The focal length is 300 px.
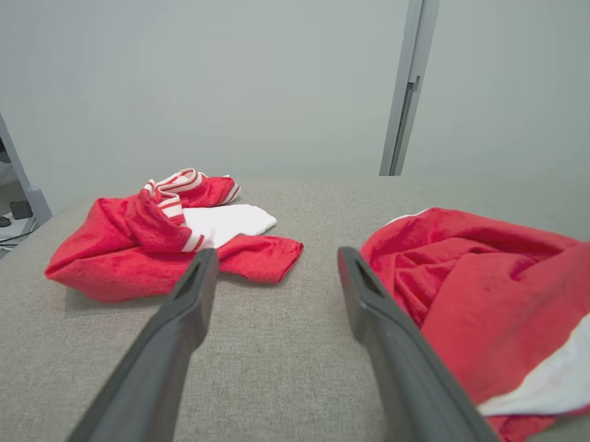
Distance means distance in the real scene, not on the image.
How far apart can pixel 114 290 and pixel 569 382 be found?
320 mm

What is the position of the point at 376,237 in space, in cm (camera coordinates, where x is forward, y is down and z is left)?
(25.4, 1.4, -6.8)

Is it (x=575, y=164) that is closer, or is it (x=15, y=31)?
(x=15, y=31)

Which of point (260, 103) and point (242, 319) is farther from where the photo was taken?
point (260, 103)

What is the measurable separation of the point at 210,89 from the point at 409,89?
1.597 ft

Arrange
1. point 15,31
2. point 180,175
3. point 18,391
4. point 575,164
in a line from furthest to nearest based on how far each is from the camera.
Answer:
point 575,164 → point 15,31 → point 180,175 → point 18,391

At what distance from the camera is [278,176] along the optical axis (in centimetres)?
83.0

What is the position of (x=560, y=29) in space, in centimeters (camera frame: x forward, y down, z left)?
(71.0, -45.6, -62.7)

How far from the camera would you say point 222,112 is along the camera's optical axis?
0.740 meters

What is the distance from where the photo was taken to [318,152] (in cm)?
81.0

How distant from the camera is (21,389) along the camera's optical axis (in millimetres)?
189

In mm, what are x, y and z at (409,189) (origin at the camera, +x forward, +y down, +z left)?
(465, -47, -173)

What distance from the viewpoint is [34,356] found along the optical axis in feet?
0.690

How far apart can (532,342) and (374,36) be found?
2.325 ft

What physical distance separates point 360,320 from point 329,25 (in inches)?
29.64

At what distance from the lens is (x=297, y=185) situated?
0.481 metres

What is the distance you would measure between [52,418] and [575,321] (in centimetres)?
36.5

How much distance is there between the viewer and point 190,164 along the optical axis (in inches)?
31.07

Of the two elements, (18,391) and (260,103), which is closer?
(18,391)

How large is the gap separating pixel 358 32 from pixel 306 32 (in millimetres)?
116

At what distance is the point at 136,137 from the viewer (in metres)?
0.749

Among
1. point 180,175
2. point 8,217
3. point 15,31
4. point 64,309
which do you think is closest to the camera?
point 64,309

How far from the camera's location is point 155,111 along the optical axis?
2.375ft
